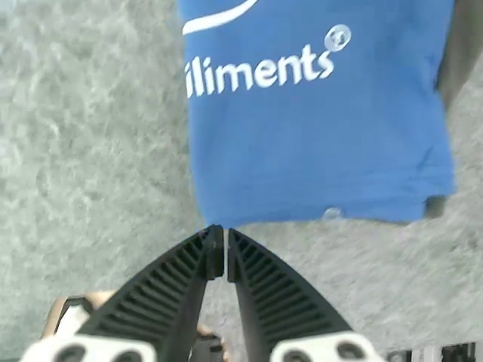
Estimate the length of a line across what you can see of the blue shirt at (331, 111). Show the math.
True span ≈ 14.3 cm
Opposite edges: (189, 113), (444, 111)
Span in pixels = √((444 - 189)² + (113 - 111)²) = 255 px
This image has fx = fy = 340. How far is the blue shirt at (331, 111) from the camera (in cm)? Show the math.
Distance = focal length × true span / span in pixels = 340 × 14.3 / 255 = 19.1 cm
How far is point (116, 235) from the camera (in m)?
0.25
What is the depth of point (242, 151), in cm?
19.5
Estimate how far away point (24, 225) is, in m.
0.24
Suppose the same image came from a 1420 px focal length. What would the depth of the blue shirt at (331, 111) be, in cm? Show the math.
Distance = focal length × true span / span in pixels = 1420 × 14.3 / 255 = 79.6 cm
